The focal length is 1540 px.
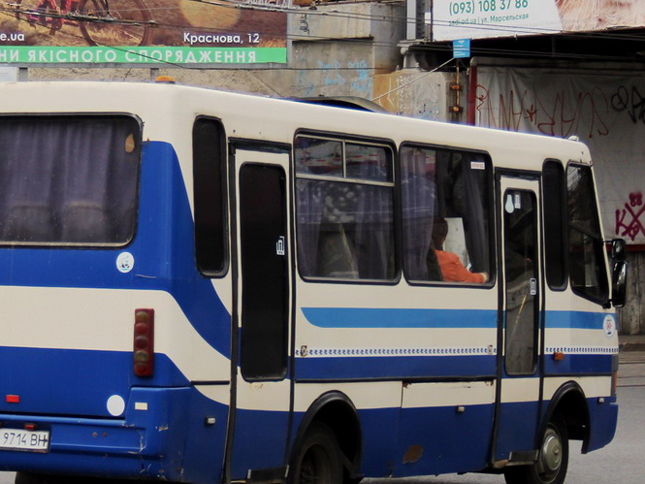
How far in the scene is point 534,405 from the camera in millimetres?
11319

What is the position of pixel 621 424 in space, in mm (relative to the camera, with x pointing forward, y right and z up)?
(16289, 3102, -1896)

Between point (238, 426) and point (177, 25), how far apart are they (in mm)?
23119

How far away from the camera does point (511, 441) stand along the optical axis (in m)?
11.0

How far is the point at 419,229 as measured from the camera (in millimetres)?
9971

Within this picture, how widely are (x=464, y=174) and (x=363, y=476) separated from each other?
2.25m

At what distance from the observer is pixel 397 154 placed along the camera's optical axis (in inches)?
385

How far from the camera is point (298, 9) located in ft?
99.9

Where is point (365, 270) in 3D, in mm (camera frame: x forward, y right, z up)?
(9421, 259, -171)

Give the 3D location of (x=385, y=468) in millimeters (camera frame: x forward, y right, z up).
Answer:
(9726, 393, -1422)

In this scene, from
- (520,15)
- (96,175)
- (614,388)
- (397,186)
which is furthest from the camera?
(520,15)

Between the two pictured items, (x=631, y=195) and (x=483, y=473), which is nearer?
(x=483, y=473)

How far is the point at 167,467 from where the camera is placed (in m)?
7.92

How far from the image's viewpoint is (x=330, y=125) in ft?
30.2

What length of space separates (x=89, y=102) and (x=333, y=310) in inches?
77.1

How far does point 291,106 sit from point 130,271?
61.6 inches

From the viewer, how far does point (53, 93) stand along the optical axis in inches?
328

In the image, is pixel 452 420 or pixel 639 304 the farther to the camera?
pixel 639 304

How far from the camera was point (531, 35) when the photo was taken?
27.2m

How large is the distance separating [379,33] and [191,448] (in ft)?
73.1

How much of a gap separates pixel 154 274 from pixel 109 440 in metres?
0.90

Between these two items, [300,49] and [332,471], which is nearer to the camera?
[332,471]

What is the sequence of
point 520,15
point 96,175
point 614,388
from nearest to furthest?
point 96,175, point 614,388, point 520,15
